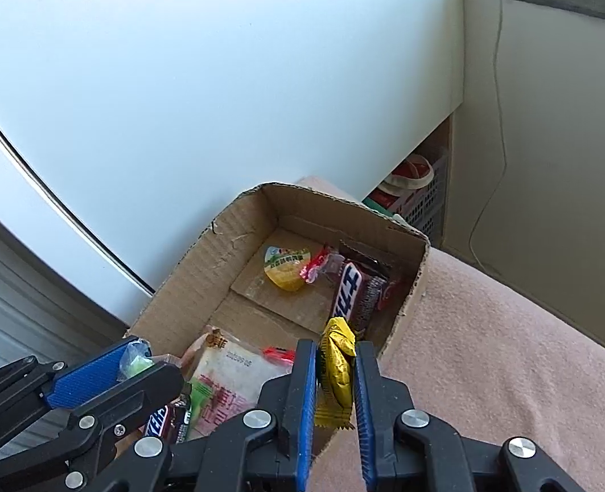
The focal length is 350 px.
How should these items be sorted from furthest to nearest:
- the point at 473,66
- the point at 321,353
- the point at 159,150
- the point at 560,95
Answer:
1. the point at 473,66
2. the point at 560,95
3. the point at 159,150
4. the point at 321,353

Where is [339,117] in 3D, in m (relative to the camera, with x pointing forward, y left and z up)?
(0.401, -0.043, 0.155)

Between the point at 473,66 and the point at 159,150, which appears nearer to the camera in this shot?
the point at 159,150

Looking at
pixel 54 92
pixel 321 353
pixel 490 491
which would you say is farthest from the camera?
pixel 54 92

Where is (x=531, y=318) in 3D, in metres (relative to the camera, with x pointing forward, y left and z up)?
(0.230, -0.180, -0.056)

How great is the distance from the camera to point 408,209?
0.728 metres

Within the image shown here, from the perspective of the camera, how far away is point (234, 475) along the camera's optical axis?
0.058 m

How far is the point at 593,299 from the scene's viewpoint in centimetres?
61.0

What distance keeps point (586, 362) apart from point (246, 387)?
0.256 meters

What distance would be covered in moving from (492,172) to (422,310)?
540 mm

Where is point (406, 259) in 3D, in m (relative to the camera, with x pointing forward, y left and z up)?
(0.258, -0.079, -0.010)

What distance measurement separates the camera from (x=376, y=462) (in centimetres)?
6.6

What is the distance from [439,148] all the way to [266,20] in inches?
22.05

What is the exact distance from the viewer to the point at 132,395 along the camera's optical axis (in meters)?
0.121

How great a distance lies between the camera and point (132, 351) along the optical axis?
0.150 m

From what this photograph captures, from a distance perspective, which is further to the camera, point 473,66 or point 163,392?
point 473,66

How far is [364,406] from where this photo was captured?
8.3 cm

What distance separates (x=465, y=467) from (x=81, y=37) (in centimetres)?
28.9

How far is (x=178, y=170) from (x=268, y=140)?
0.101 m

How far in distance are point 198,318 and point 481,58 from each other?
60.0 cm

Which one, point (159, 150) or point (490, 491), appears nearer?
point (490, 491)

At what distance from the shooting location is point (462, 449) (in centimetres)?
6.2

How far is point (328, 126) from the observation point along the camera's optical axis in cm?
39.6
